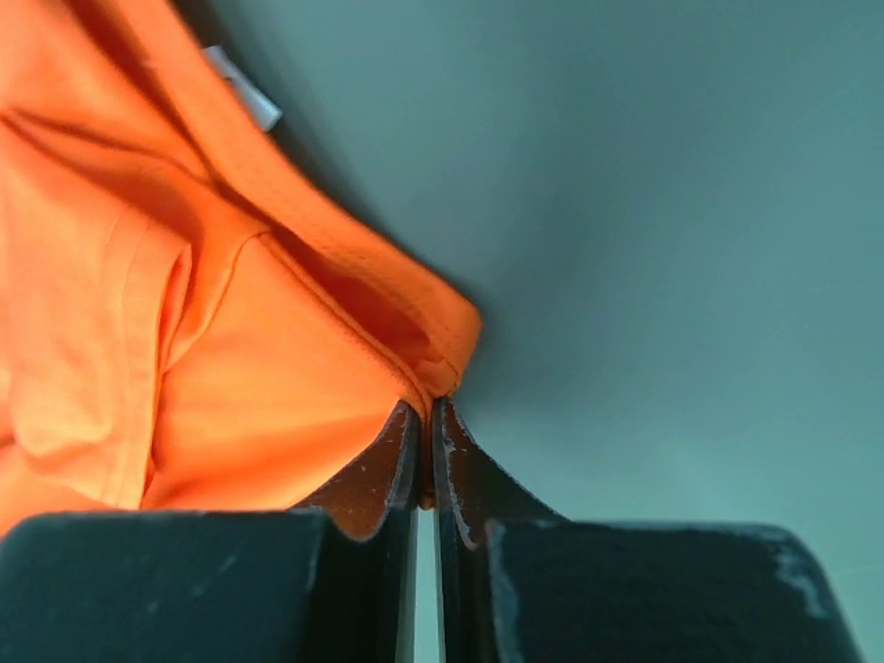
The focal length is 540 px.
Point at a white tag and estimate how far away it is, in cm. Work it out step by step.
Location: (245, 87)
Edge pixels: (204, 48), (275, 125)
Size in the image = sqrt((275 - 204)^2 + (125 - 48)^2) = 105 px
Actual size ≈ 2.5 cm
Depth = focal length * actual size / size in the image = 540 * 2.5 / 105 = 12.9 cm
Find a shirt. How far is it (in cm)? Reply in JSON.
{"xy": [209, 346], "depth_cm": 15.9}
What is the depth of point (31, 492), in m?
0.21
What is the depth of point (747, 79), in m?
0.10
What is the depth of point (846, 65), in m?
0.09
